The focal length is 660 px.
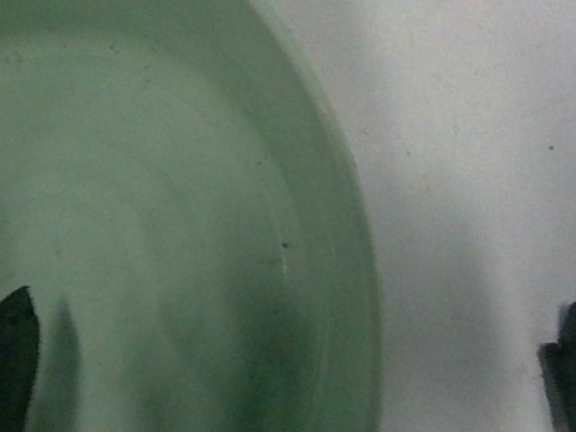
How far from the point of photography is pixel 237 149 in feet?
0.38

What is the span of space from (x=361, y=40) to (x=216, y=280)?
50 mm

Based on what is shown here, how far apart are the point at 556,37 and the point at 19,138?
9.9cm

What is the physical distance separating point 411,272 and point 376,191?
1.5 centimetres

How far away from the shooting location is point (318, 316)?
0.370 ft

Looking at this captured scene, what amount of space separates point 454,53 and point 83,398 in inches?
3.56

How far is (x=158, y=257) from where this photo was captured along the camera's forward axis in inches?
4.67

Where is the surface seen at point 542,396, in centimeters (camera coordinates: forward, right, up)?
(11.1, 4.0, -2.8)

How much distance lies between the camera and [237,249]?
0.12 meters

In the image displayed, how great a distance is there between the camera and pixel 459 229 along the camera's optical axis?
0.372 ft

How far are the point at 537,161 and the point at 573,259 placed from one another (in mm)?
17

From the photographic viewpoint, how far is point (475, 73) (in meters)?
0.11

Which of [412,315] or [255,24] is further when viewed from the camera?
[412,315]

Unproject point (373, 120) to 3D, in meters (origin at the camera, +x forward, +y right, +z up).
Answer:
(0.116, 0.015, 0.017)

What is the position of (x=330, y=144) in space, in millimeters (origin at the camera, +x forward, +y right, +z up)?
(94, 6, 10)

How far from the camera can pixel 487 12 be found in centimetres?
11.4

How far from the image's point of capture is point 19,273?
0.12 meters

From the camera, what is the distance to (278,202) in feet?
0.37

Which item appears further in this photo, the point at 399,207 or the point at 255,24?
the point at 399,207

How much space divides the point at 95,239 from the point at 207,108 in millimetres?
32
